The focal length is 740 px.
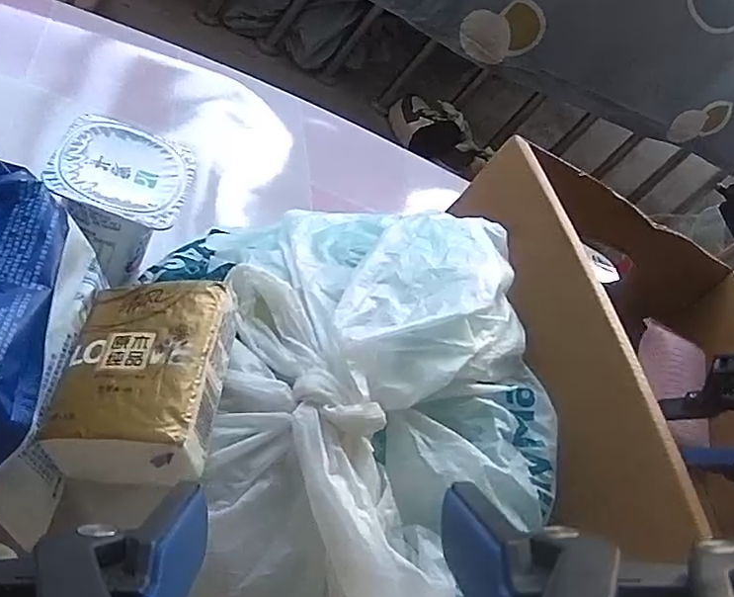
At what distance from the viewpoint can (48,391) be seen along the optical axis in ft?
0.77

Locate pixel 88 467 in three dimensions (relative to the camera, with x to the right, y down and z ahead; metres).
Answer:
(-0.092, 0.056, 0.226)

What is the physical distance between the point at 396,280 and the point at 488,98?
141.7cm

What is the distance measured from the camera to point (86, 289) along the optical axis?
0.27 metres

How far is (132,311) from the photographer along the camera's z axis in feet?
0.83

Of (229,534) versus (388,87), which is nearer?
(229,534)

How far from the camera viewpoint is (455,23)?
1436 mm

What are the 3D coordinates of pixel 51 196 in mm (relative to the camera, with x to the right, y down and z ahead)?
(-123, -41, 268)

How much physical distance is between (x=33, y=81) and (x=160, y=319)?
242mm

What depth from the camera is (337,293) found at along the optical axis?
306mm

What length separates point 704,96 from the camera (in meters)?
1.57

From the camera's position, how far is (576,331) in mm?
354

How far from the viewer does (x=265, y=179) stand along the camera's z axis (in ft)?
1.53

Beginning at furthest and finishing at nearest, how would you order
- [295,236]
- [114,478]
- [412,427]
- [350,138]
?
[350,138] > [295,236] > [412,427] > [114,478]

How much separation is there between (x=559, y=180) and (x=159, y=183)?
0.900ft

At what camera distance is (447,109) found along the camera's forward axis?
155.7 centimetres

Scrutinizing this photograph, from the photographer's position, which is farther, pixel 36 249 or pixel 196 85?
pixel 196 85

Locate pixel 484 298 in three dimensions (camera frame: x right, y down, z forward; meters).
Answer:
(0.050, 0.000, 0.307)

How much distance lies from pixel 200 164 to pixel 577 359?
0.25 meters

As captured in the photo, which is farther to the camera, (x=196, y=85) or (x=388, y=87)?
(x=388, y=87)

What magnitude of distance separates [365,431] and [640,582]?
170 millimetres

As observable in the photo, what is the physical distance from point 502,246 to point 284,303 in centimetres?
12.9

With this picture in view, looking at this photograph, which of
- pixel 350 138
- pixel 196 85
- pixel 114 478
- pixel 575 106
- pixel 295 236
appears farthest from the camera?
pixel 575 106
